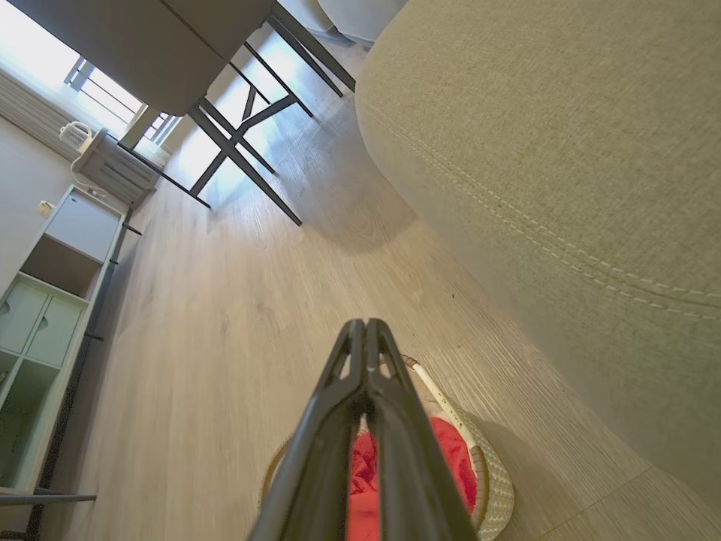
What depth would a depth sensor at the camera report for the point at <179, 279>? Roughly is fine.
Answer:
161 centimetres
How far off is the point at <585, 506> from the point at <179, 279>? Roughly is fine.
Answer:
161 centimetres
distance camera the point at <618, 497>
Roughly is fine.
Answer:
36 centimetres
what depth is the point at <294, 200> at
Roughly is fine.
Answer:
122 centimetres
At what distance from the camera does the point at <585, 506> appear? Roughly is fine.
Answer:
37 centimetres
